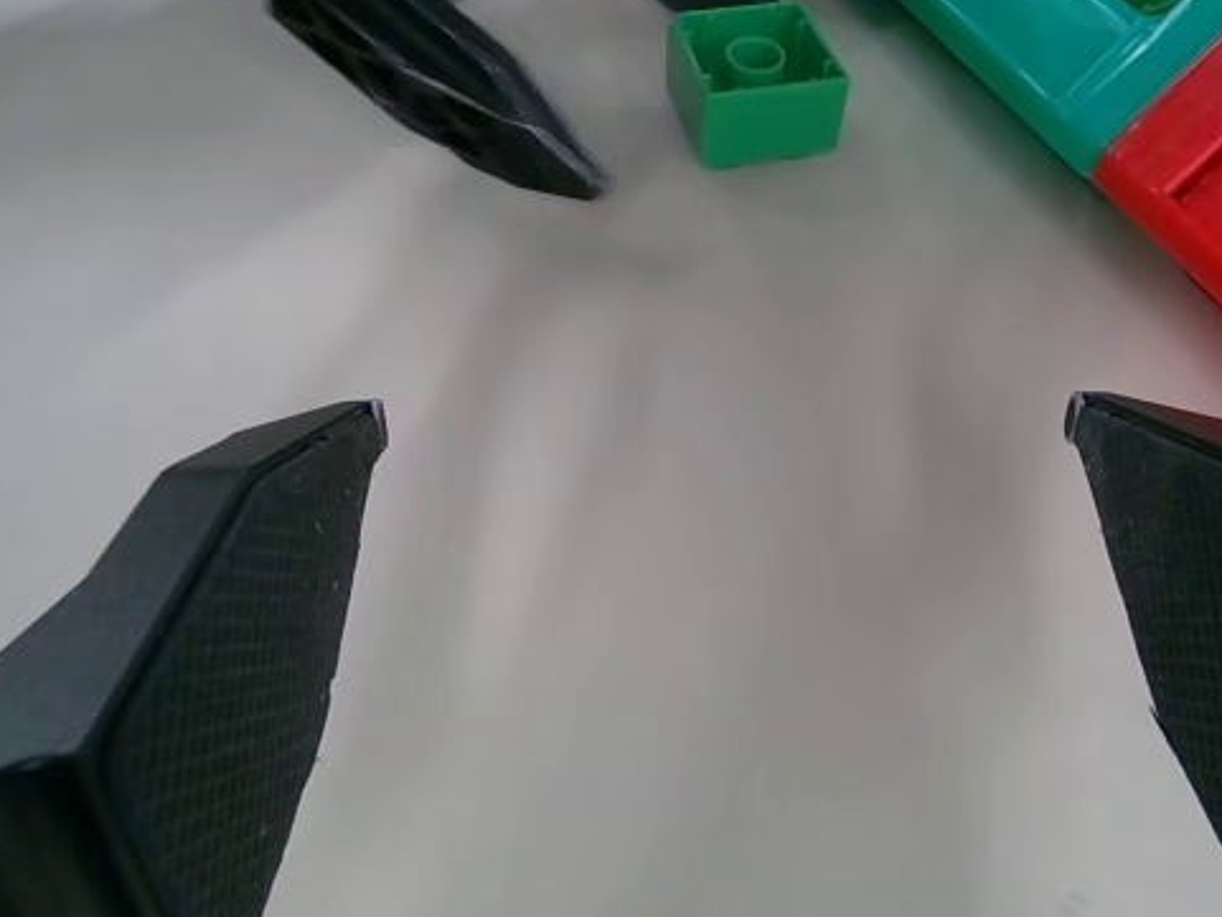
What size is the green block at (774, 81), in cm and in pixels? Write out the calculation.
True size ~ 3.8 cm
Edge pixels: (671, 95), (845, 72)
Size in the image = sqrt((845 - 671)**2 + (95 - 72)**2) = 176 px
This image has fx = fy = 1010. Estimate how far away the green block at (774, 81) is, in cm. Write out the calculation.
Distance from the camera = focal length * true size / size in the image = 1010 * 3.8 / 176 = 21.8 cm
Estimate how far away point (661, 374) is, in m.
0.184
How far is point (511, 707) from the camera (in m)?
0.145
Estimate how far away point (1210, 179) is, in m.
0.174
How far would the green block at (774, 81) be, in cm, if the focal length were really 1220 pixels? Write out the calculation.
Distance from the camera = focal length * true size / size in the image = 1220 * 3.8 / 176 = 26.3 cm
